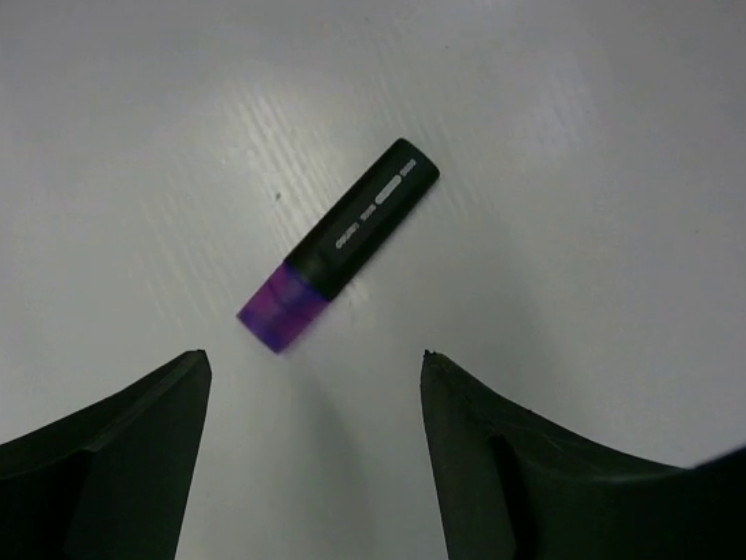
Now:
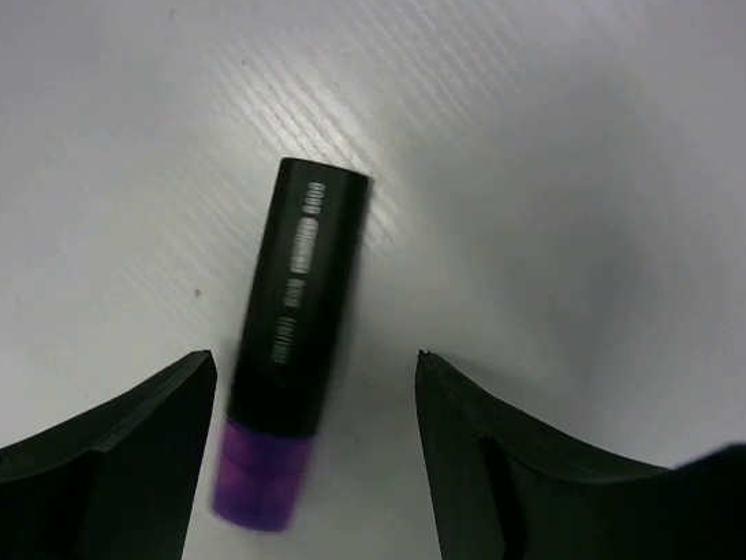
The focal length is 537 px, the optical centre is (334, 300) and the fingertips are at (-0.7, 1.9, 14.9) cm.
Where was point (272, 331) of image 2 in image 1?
[344, 228]
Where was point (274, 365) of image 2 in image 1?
[335, 247]
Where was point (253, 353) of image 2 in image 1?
[322, 233]
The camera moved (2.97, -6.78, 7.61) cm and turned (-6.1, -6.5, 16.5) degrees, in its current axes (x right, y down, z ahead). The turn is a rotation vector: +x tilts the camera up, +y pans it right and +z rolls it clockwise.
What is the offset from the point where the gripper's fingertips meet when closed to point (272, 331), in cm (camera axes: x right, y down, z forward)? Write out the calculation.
Same point in image 1: (344, 228)
Lens distortion: small
Corrected for the turn = (344, 228) rotated by (6.1, 6.5, -16.5) degrees = (375, 160)
Shift in y = 160 - 331 = -171 px
Pixels from centre = 160 - 300 = -140 px
Depth = (focal length * move down - pixels from centre * move ahead) / shift = (537 * (-6.78) - (-140) * 7.61) / (-171) = (-3640.86 - (-1065.4)) / (-171) = -2575.46 / (-171) = 15.1 cm
Right of the camera = (x - centre x) * depth / focal length = (272 - 334) * 15.1 / 537 = -1.7 cm
Down from the camera = (y - centre y) * depth / focal length = (331 - 300) * 15.1 / 537 = 0.9 cm
From the fingertips = (right, down, depth) - fingertips = (-1.7, 0.9, 15.1) - (-0.7, 1.9, 14.9) = (-1.0, -1.0, 0.2) cm
Between the fingers? maybe
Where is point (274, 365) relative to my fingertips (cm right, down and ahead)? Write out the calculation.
Same point in image 1: (335, 247)
Lens distortion: small
Corrected for the turn = (335, 247) rotated by (6.1, 6.5, -16.5) degrees = (372, 182)
Shift in y = 182 - 365 = -183 px
Pixels from centre = 182 - 300 = -118 px
Depth = (focal length * move down - pixels from centre * move ahead) / shift = (537 * (-6.78) - (-118) * 7.61) / (-183) = (-3640.86 - (-897.98)) / (-183) = -2742.88 / (-183) = 15.0 cm
Right of the camera = (x - centre x) * depth / focal length = (274 - 334) * 15.0 / 537 = -1.7 cm
Down from the camera = (y - centre y) * depth / focal length = (365 - 300) * 15.0 / 537 = 1.8 cm
From the fingertips = (right, down, depth) - fingertips = (-1.7, 1.8, 15.0) - (-0.7, 1.9, 14.9) = (-1.0, -0.1, 0.1) cm
Between the fingers? yes
